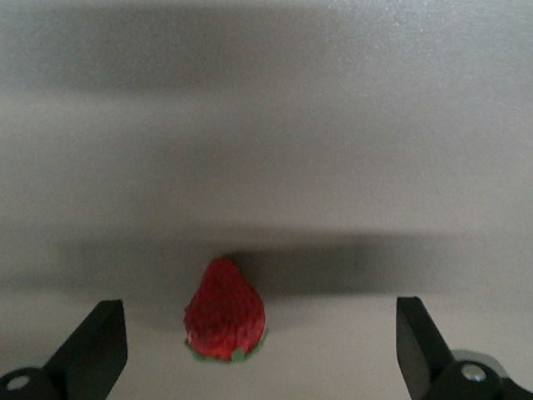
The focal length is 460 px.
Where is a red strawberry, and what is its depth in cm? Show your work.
Position in the image: (224, 320)
Endpoints: (193, 296), (263, 333)
Size in pixels = sqrt((263 - 193)^2 + (333 - 296)^2) = 79 px
Actual size: about 3.0 cm
Depth = focal length * actual size / size in pixels = 460 * 3.0 / 79 = 17.5 cm
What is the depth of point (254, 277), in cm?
18.8
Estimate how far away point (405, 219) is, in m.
0.182
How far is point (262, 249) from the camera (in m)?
0.185
